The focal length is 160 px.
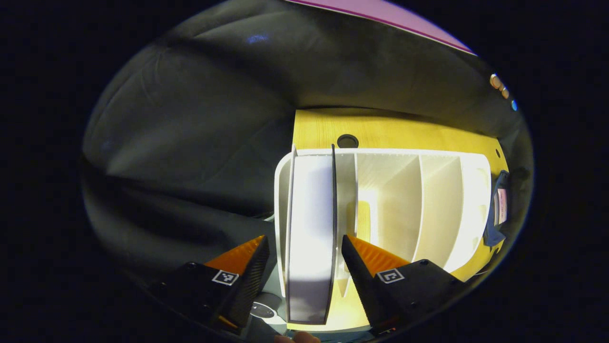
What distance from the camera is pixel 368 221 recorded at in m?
0.287

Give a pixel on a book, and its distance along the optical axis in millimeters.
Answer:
(311, 228), 110 millimeters

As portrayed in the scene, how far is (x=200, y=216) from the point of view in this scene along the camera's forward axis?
35.0 centimetres

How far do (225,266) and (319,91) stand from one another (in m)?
0.316

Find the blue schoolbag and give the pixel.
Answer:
(495,224)

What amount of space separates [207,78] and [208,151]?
0.184 metres

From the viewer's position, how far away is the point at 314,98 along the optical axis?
0.925 feet

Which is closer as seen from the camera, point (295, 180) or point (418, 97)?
point (295, 180)

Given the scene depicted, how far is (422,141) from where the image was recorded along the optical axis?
32.3 cm

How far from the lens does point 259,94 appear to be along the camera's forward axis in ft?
0.795

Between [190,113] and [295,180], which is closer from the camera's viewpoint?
[295,180]

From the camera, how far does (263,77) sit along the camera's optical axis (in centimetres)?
19.9

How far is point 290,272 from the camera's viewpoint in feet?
0.309

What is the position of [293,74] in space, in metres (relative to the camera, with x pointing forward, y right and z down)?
(0.198, -0.017, -0.185)

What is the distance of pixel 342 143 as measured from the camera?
13.73 inches

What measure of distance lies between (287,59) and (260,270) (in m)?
0.283

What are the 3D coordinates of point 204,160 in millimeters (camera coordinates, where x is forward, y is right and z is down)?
(300, -230, -35)

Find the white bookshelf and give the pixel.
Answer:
(468, 157)

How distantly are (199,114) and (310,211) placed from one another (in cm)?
27.4
